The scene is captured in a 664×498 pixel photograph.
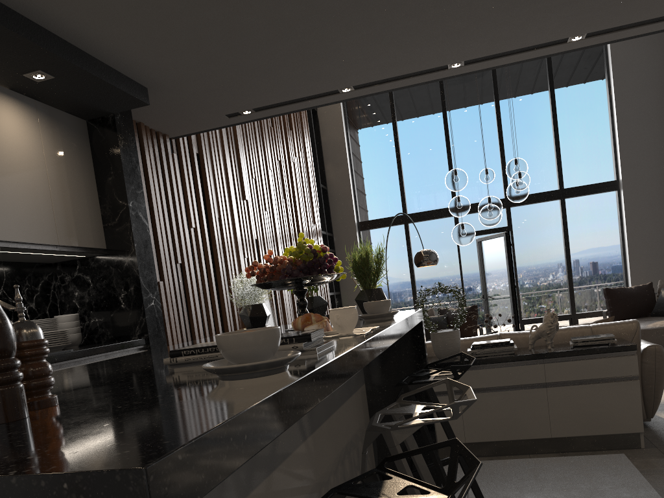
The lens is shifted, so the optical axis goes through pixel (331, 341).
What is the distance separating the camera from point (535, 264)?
9562 millimetres

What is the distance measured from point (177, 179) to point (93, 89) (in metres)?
1.33

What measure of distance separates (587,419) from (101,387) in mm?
3552

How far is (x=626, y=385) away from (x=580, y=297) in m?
6.22

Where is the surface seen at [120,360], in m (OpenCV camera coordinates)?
(-0.61, 0.06, 1.65)

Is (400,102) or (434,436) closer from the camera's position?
(434,436)

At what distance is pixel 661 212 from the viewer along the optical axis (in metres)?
8.79

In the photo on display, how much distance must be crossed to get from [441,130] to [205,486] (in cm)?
1014

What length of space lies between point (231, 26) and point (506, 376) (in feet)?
8.89

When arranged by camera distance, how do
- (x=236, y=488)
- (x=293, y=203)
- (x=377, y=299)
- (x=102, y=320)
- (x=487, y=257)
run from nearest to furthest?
(x=236, y=488) < (x=377, y=299) < (x=102, y=320) < (x=293, y=203) < (x=487, y=257)

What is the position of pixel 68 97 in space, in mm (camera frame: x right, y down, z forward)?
(-1471, -1361, 3167)

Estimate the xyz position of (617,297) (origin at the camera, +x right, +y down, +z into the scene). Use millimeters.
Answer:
(4012, -619, 7971)

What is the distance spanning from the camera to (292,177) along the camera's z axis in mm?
7398

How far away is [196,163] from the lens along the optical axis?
476 cm

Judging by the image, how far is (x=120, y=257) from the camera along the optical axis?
11.8 ft

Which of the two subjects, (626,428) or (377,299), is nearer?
(377,299)

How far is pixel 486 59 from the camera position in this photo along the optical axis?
12.1 feet

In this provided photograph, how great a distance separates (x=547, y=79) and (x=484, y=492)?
865 centimetres

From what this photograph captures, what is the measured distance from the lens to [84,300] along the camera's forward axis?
12.1 feet

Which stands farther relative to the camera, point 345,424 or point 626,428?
point 626,428

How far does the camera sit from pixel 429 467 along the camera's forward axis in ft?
7.38

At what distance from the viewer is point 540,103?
365 inches

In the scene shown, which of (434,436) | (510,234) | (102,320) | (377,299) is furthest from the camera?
(510,234)
